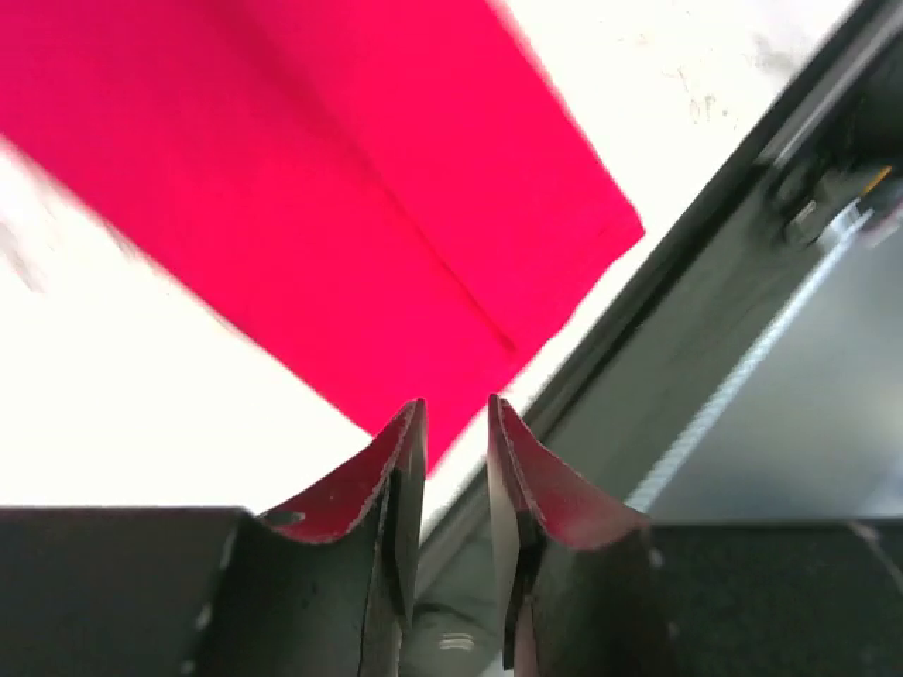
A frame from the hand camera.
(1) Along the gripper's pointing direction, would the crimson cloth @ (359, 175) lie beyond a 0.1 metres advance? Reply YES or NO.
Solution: YES
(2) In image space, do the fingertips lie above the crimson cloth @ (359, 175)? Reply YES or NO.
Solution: NO.
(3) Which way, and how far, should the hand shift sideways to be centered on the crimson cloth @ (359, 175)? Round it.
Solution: About 0.05 metres left, I think.
